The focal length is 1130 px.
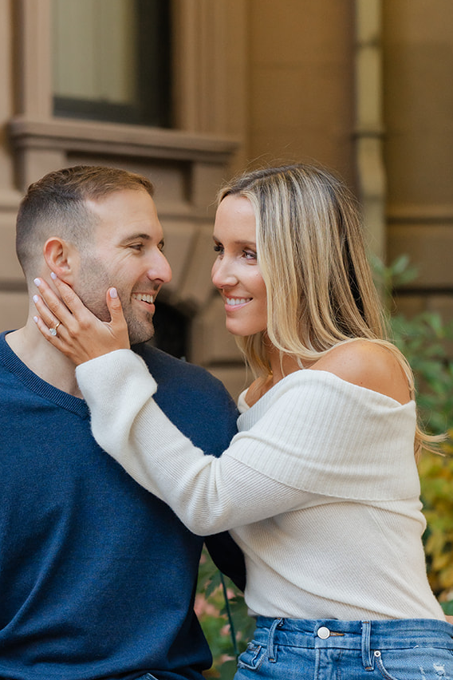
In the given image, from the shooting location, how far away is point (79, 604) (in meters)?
2.23

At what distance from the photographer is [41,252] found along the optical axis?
243 cm

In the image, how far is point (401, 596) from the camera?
223 centimetres

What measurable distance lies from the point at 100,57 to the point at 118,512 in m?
5.83

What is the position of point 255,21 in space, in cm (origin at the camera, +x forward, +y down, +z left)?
(800, -220, -19)

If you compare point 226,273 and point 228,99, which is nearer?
point 226,273

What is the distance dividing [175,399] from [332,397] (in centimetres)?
44

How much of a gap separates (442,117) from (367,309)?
5940 millimetres

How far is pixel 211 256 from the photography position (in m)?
7.48

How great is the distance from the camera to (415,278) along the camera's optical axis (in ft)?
25.7

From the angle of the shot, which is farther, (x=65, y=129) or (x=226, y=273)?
(x=65, y=129)

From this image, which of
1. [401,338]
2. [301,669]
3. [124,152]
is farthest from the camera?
[124,152]

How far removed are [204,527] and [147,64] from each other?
20.0 feet

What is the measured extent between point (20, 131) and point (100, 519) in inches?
193

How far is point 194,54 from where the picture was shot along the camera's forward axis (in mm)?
7649

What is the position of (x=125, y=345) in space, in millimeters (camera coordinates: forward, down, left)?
(2293, 11, 206)

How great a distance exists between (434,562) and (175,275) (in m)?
2.86

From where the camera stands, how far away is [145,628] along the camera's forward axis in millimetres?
2281

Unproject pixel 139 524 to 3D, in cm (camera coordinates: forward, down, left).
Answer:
(230, 38, 18)

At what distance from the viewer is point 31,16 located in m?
6.93

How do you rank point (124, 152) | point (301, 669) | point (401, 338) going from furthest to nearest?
point (124, 152) → point (401, 338) → point (301, 669)

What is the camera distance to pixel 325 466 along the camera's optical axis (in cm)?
218
